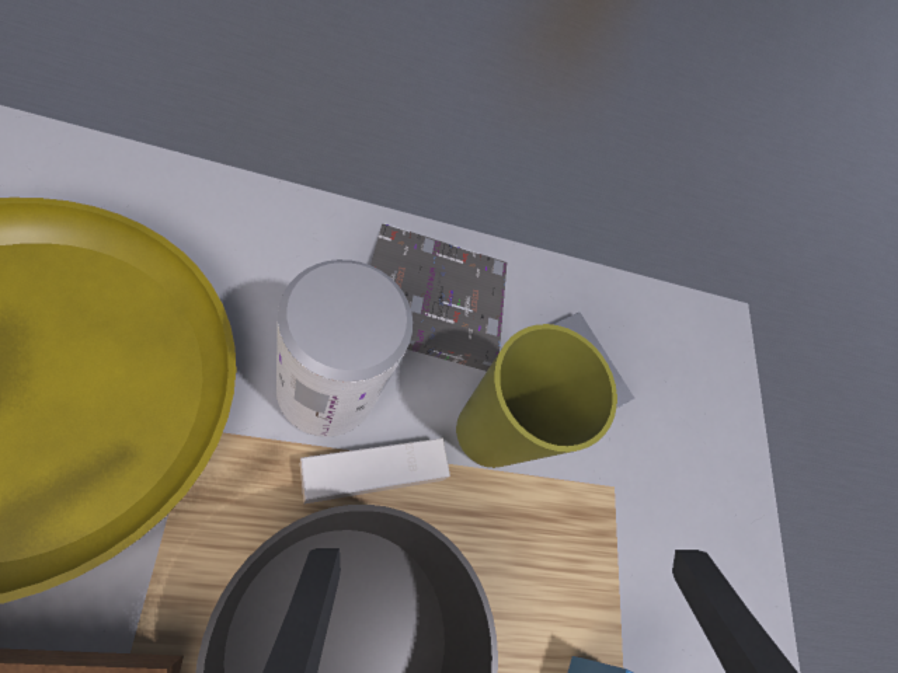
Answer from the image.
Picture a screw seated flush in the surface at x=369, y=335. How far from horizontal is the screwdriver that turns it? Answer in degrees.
90
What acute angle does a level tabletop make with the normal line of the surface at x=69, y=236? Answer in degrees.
55
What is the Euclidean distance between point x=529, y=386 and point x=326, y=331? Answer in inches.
6
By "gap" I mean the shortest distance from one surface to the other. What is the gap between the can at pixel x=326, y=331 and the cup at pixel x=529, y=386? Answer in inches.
2
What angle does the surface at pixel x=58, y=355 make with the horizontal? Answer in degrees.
0
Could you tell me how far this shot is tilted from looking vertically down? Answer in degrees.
28
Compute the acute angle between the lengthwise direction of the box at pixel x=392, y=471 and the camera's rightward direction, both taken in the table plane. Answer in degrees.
12
